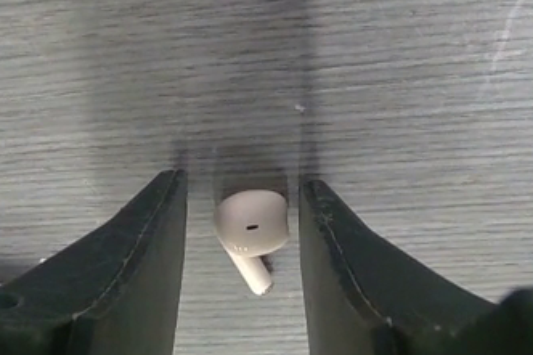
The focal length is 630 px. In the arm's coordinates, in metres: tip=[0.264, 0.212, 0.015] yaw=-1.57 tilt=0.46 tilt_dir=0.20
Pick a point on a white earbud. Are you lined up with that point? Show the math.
White earbud: at (251, 222)
Spot straight below the gripper: (239, 197)
Gap right in the image ~ 0.004 m
Gap up in the image ~ -0.002 m
Image right, in the arm's axes = (cos(yaw), sin(yaw)) = (cos(-1.57), sin(-1.57)) = (0.001, -1.000)
Image up, in the arm's axes = (-sin(yaw), cos(yaw)) = (1.000, 0.001)
Move = gap right * image right + gap up * image up = 0.004 * (0.001, -1.000) + (-0.002) * (1.000, 0.001) = (-0.002, -0.004) m
Target = tip + move = (0.264, 0.212) + (-0.002, -0.004) = (0.262, 0.208) m
Distance to move = sqrt((-0.002)**2 + (-0.004)**2) = 0.004 m
Lined up (within 0.02 m)? 0.004 < 0.02, so yes
